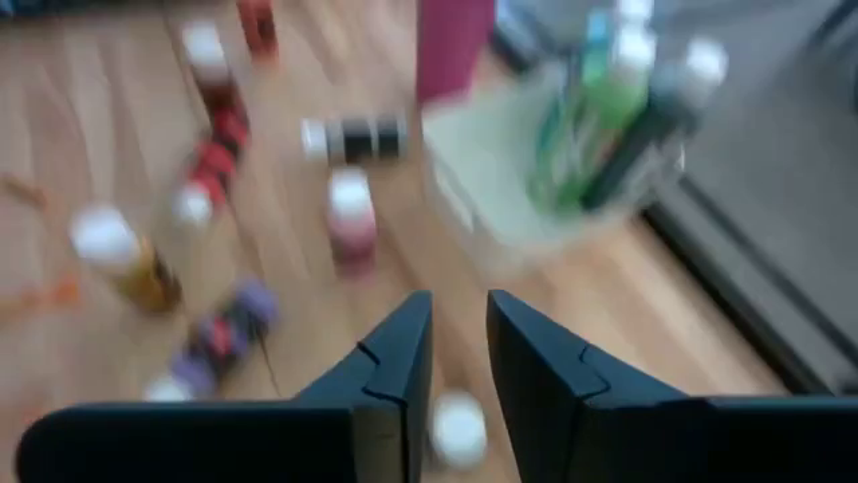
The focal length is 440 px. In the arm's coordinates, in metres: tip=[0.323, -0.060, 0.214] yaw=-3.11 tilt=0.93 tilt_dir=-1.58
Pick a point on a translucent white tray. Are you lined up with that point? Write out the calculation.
Translucent white tray: at (503, 201)
Spot straight below the gripper: (423, 441)
Offset right in the picture ≈ 0.076 m
Offset up in the picture ≈ 0.209 m
Picture right, in the arm's axes = (cos(yaw), sin(yaw)) = (cos(-3.11), sin(-3.11)) = (-1.000, -0.032)
Picture up, in the arm's axes = (-sin(yaw), cos(yaw)) = (0.032, -1.000)
Move = offset right × picture right + offset up × picture up = 0.076 × (-1.000, -0.032) + 0.209 × (0.032, -1.000) = (-0.069, -0.211) m
New position = tip + move = (0.323, -0.060) + (-0.069, -0.211) = (0.254, -0.271) m
Length of the move = √((-0.069)² + (-0.211)²) = 0.222 m
Lined up (within 0.02 m)? 0.222 ≥ 0.02, so no
